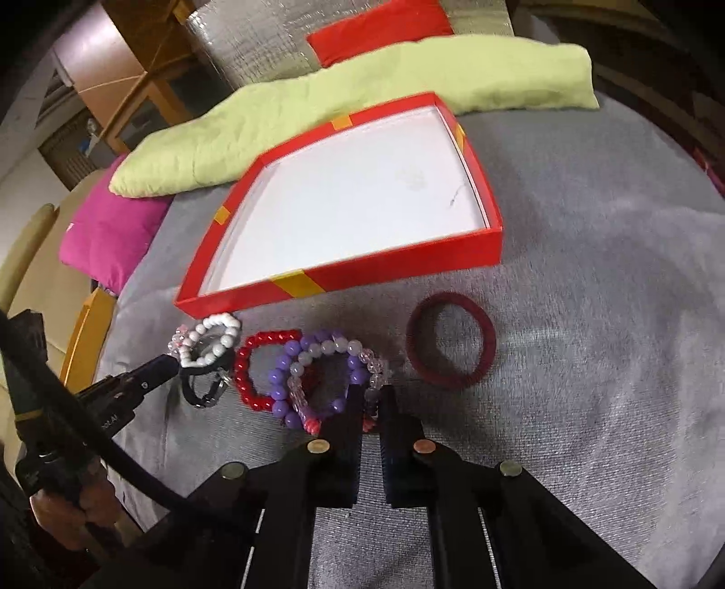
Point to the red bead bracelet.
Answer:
[260, 366]

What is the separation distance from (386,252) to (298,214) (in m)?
0.139

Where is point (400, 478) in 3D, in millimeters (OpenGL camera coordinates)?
(10, -46, -70)

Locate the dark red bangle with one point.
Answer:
(451,346)

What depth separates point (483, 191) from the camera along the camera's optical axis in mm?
152

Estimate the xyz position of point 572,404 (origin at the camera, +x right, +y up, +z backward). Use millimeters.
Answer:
(95, -40, -98)

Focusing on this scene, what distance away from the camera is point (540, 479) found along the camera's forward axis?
0.292 feet

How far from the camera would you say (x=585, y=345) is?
108 millimetres

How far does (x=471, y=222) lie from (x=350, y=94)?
0.933ft

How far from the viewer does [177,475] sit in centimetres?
15.7

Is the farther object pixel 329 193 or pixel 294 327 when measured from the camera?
pixel 329 193

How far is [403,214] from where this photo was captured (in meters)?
0.191

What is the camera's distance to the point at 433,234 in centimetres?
17.3

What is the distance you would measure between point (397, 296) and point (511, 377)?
79 millimetres

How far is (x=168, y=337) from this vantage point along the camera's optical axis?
0.804ft

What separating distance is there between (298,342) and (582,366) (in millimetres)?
151

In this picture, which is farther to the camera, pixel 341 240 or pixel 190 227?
pixel 190 227

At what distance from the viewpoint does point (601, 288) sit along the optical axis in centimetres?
11.7

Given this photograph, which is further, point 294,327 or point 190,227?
point 190,227
